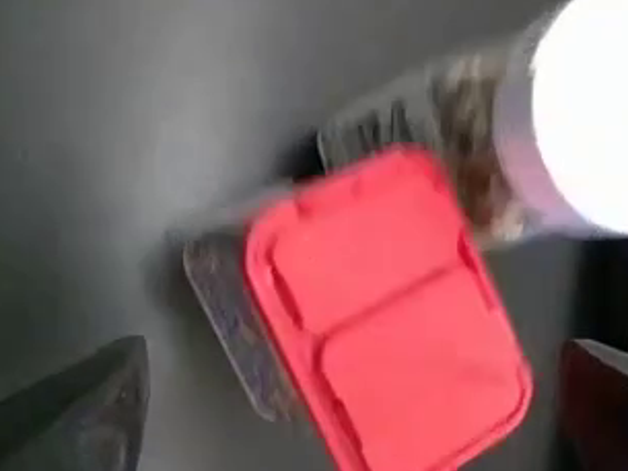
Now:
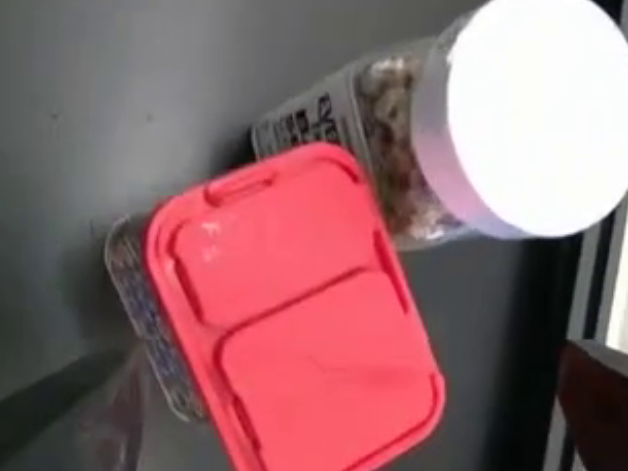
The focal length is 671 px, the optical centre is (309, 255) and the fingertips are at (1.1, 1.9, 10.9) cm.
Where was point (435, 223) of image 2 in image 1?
[516, 224]
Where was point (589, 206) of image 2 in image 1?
out of view
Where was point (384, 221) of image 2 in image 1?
[466, 223]
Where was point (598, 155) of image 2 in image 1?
out of view
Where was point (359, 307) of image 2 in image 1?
[446, 307]
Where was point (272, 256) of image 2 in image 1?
[364, 262]
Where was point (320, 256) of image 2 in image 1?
[408, 260]
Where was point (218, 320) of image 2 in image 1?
[316, 326]
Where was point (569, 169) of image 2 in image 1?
out of view
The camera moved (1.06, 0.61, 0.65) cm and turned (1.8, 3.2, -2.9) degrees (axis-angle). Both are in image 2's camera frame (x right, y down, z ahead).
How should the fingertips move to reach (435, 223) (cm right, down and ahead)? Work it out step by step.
Match in image 1: (516, 224)
Lens distortion: small
Without the rotation = (516, 224) rotated by (-1.8, -3.2, 2.9) degrees = (476, 255)
Shift in x = 476 - 435 = 41 px
Pixels from centre = 476 - 309 = 167 px
Depth = (focal length · move right - pixels from centre · move ahead) / shift = (671 · 1.06 - 167 · 0.65) / 41 = (711.26 - 108.55) / 41 = 602.71 / 41 = 14.7 cm
Right of the camera = (x - centre x) · depth / focal length = (435 - 309) · 14.7 / 671 = 2.8 cm
Down from the camera = (y - centre y) · depth / focal length = (223 - 255) · 14.7 / 671 = -0.7 cm
From the fingertips = (right, down, depth) - fingertips = (2.8, -0.7, 14.7) - (1.1, 1.9, 10.9) = (1.7, -2.6, 3.8) cm
Between the fingers? no
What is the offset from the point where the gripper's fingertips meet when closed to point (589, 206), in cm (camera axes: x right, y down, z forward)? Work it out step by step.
Match in image 1: out of view, so can't triangulate
Depth ≈ 11.8 cm
Right of the camera = (x - centre x) · depth / focal length = (589 - 309) · 11.8 / 671 = 4.9 cm
Down from the camera = (y - centre y) · depth / focal length = (206 - 255) · 11.8 / 671 = -0.9 cm
From the fingertips = (right, down, depth) - fingertips = (4.9, -0.9, 11.8) - (1.1, 1.9, 10.9) = (3.8, -2.8, 0.9) cm
Between the fingers? no
